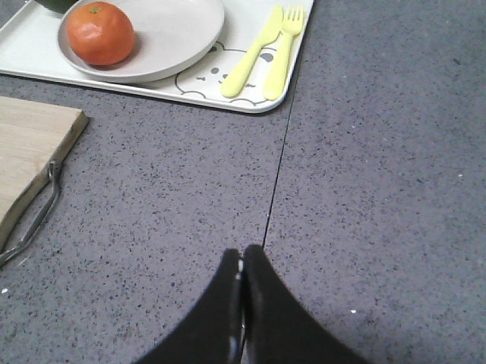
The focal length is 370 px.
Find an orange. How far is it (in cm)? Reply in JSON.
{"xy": [100, 33], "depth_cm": 39.6}
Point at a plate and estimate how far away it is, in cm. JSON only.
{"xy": [176, 30], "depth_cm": 47.4}
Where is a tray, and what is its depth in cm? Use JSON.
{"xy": [31, 54], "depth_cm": 46.3}
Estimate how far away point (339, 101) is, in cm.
39.3
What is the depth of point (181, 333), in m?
0.07
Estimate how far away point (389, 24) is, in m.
0.46
